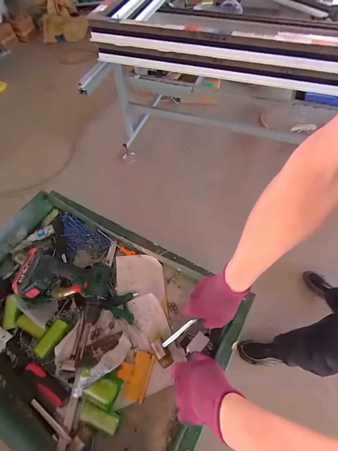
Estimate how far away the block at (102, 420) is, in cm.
49.4
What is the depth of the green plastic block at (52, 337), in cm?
57.7
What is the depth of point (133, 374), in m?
0.53
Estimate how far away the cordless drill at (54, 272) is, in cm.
61.6
